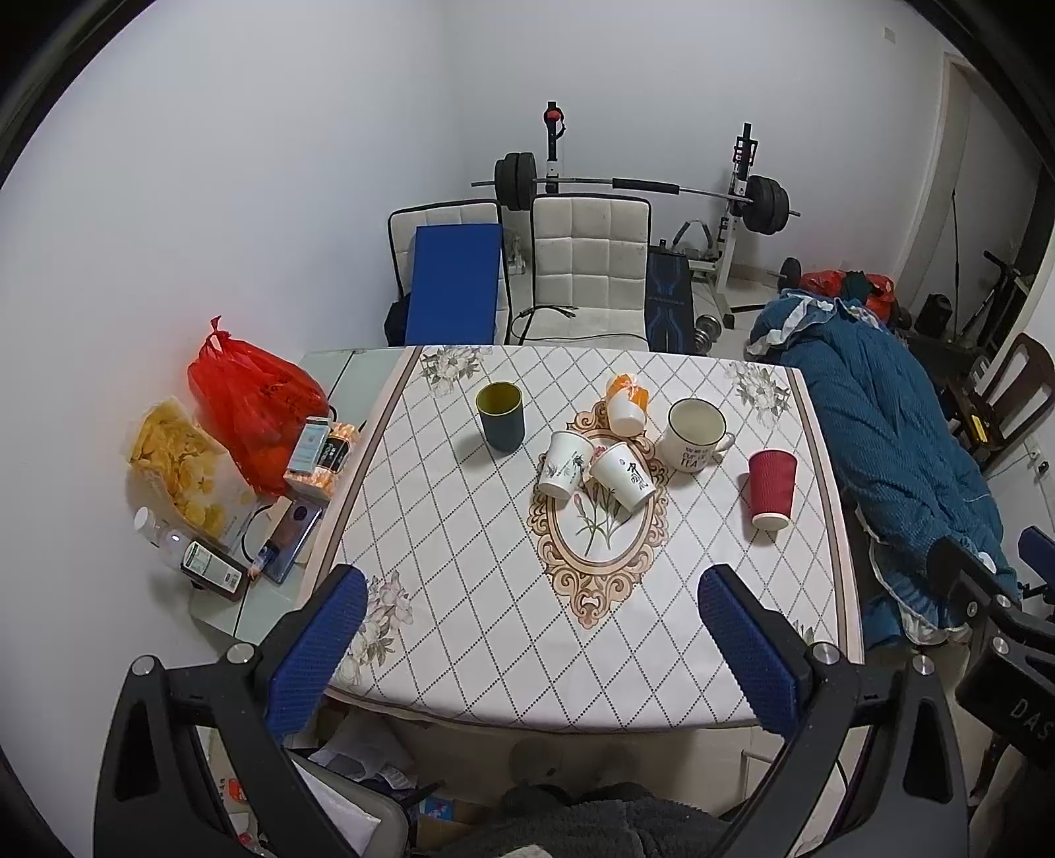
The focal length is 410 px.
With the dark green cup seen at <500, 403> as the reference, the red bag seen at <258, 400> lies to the left in the picture.
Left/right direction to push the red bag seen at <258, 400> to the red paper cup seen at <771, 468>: right.
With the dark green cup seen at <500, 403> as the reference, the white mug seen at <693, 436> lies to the right in the picture.
